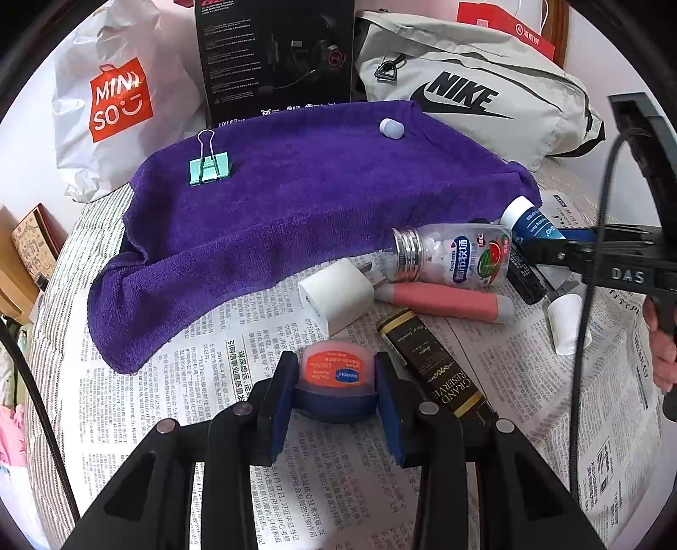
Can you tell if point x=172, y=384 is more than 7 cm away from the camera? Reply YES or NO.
YES

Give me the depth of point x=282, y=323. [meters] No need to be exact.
I'd say 0.14 m.

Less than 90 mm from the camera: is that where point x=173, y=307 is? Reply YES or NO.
NO

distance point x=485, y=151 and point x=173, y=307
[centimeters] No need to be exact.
Somewhere around 30 cm.

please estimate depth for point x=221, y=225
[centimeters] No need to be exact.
Approximately 18 cm.

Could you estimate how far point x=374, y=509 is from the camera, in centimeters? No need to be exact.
Close to 8 cm.

